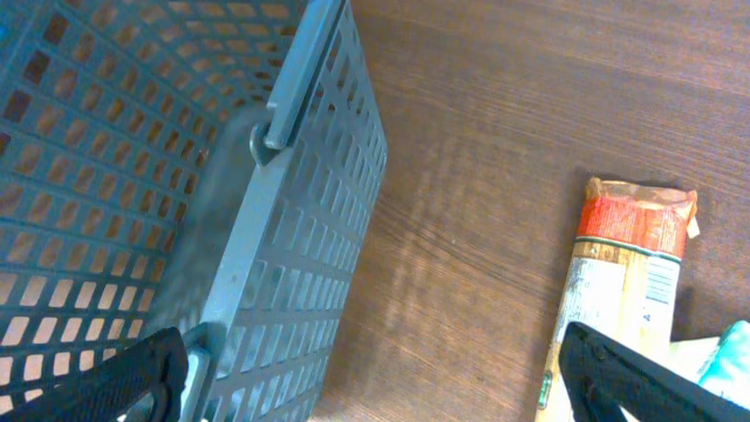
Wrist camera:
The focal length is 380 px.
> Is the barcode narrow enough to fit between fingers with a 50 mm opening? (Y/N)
Y
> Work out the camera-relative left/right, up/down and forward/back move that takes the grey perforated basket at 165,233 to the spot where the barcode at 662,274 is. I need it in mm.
Right 500 mm, down 29 mm and back 119 mm
